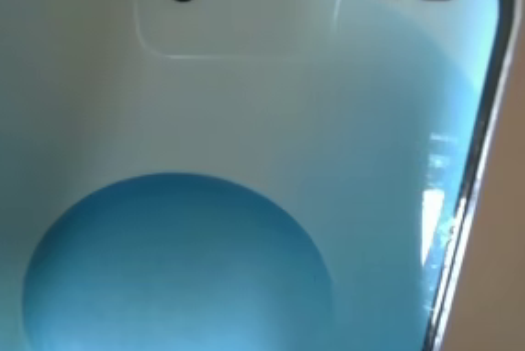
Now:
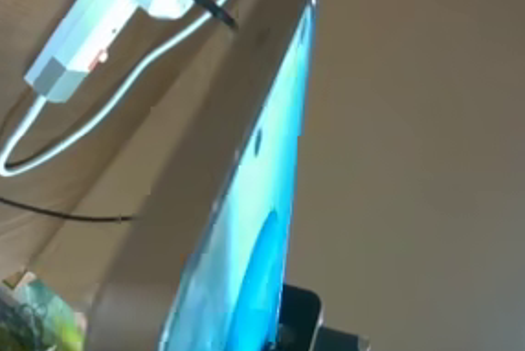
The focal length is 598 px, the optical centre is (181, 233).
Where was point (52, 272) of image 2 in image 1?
hidden
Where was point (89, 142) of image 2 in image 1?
hidden
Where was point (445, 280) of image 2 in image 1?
hidden
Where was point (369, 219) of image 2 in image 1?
hidden
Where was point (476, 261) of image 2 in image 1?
hidden
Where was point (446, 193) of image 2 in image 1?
hidden
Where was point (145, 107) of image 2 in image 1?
hidden
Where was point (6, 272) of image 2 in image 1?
hidden
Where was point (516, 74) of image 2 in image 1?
out of view
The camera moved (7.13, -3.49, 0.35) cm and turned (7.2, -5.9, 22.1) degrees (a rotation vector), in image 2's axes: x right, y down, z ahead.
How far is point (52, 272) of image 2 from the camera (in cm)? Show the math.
Same point in image 1: hidden, so can't triangulate
Depth by eye ≈ 96.0 cm
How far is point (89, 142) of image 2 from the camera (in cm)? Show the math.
Same point in image 1: hidden, so can't triangulate
Depth by eye ≈ 71.6 cm
